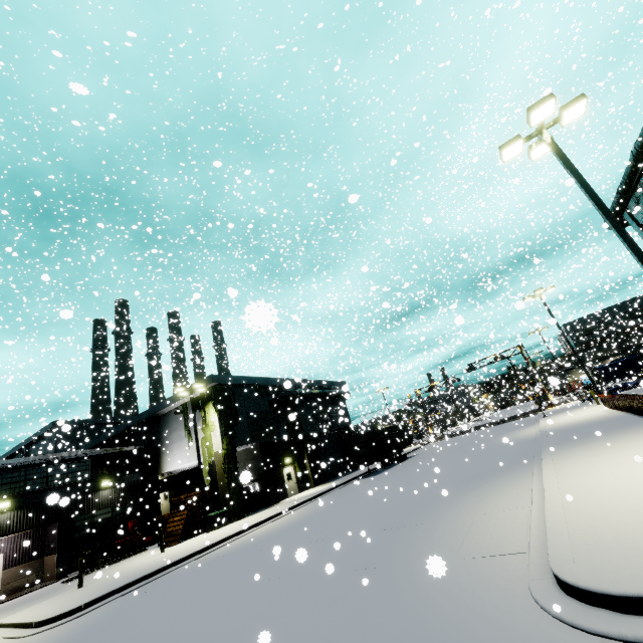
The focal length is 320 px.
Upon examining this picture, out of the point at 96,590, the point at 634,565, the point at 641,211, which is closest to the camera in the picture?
the point at 634,565

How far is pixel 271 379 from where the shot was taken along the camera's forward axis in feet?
103

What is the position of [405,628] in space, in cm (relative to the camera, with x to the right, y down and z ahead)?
(127, 466, 488)

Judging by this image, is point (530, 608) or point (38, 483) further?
point (38, 483)

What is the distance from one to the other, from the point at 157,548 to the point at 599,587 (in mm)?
27013

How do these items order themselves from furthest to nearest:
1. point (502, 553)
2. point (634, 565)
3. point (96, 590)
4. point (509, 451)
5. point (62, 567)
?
1. point (62, 567)
2. point (509, 451)
3. point (96, 590)
4. point (502, 553)
5. point (634, 565)

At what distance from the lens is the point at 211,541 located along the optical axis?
17250 millimetres

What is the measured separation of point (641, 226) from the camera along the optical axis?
2661cm

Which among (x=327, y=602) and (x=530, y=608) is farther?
(x=327, y=602)

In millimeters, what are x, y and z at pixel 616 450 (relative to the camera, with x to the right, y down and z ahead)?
(9587, 4198, 10453)

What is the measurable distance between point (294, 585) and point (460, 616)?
4784 millimetres

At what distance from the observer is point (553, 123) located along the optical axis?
10.1m

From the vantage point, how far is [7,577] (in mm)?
20781

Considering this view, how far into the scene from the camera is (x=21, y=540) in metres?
22.0

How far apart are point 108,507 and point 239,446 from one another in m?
11.0

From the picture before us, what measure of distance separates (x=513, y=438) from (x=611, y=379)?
24922 millimetres

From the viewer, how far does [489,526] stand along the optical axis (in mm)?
7949

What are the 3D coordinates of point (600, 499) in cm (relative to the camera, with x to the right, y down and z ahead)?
(589, 377, 679)

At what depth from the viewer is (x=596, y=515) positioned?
609cm

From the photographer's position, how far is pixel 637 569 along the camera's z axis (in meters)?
4.16

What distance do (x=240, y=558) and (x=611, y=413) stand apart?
22.3m

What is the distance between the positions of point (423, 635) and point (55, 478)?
1135 inches
